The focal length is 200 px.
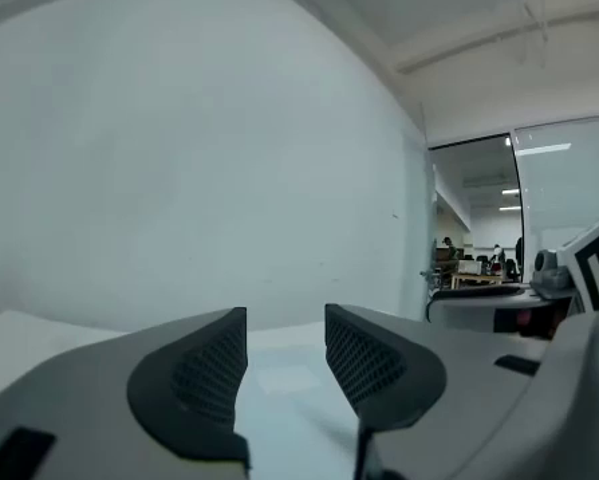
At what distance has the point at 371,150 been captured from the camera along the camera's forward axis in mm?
1139

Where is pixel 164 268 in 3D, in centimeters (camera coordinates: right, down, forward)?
(-38.3, 9.2, 51.3)

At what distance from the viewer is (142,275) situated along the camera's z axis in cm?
47.5

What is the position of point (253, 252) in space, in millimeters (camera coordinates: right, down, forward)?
(-158, 46, 698)

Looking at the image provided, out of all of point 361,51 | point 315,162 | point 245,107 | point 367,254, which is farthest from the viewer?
point 361,51

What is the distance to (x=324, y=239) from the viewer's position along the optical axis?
3.038 feet

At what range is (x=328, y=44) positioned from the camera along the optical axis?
32.80 inches

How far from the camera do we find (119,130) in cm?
37.6

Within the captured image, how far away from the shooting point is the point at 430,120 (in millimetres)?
1752

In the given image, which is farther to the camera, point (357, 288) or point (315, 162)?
point (357, 288)

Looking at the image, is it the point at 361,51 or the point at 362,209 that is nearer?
the point at 362,209

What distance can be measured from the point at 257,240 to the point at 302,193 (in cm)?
27.2

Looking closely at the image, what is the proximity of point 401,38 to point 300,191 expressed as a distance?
2.29 metres

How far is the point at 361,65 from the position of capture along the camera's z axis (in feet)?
3.40

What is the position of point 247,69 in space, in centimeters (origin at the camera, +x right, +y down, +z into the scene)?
(-18.9, -62.8, 57.5)

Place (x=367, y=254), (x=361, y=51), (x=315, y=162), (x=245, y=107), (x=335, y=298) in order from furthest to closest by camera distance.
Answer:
(x=361, y=51)
(x=367, y=254)
(x=335, y=298)
(x=315, y=162)
(x=245, y=107)

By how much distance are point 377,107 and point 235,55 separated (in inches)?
40.60

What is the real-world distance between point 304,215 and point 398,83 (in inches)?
91.09

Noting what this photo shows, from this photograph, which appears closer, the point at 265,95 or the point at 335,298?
the point at 265,95

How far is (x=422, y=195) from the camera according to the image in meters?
1.77

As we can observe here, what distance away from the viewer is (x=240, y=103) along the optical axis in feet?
1.92

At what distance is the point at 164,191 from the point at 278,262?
18.21 inches

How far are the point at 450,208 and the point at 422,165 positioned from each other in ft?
7.99
